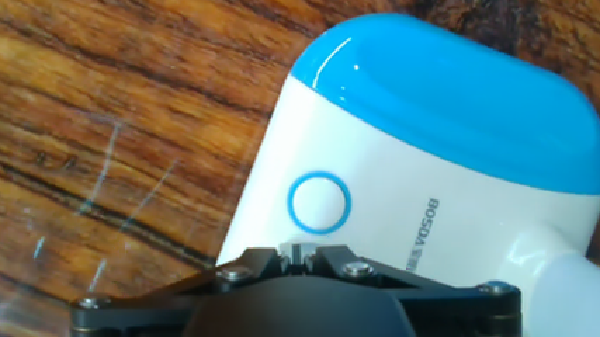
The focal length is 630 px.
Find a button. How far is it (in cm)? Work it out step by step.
Location: (319, 202)
Edge pixels: (288, 202), (350, 202)
Size in pixels = 350 - 288 = 62 px
Actual size ≈ 2.5 cm
Distance = focal length · actual size / size in pixels = 630 · 2.5 / 62 = 25.4 cm
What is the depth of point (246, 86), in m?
0.282
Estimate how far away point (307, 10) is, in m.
0.284
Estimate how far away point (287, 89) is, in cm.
27.1
